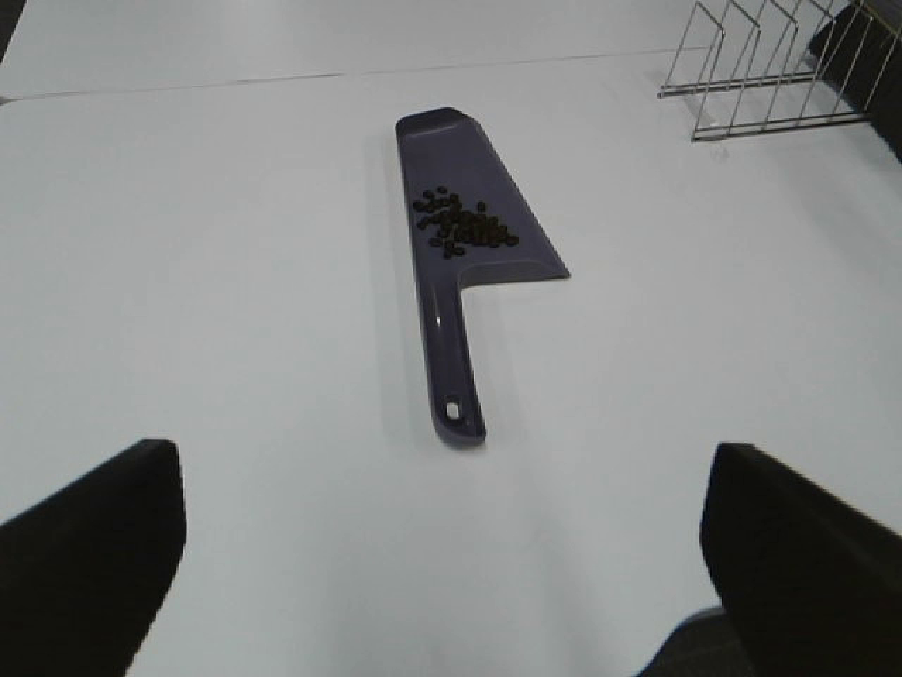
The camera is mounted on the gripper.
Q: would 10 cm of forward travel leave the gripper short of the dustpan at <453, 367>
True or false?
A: True
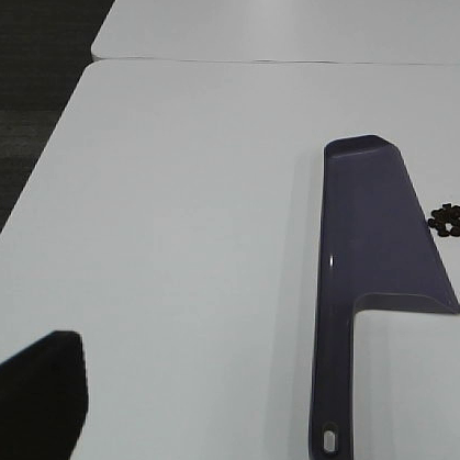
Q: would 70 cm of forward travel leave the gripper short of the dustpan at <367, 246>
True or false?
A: False
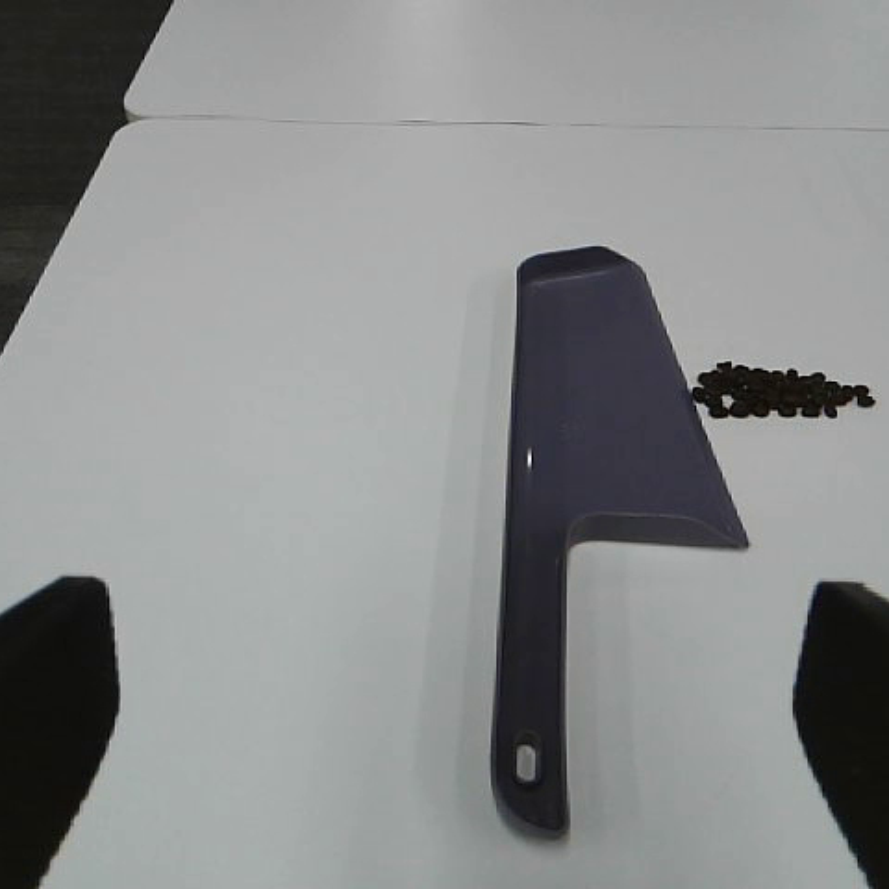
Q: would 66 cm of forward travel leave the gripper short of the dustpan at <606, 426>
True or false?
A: False
